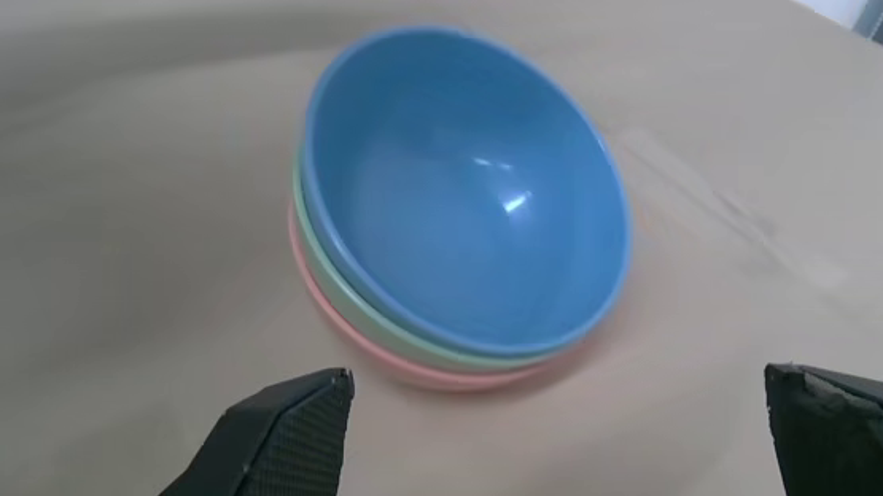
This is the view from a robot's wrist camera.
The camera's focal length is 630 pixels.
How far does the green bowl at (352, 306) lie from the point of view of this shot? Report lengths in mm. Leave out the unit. 221
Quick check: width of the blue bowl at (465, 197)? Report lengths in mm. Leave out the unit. 143
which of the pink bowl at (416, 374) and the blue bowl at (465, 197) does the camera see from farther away blue bowl
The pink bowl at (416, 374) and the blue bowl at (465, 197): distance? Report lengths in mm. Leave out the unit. 102
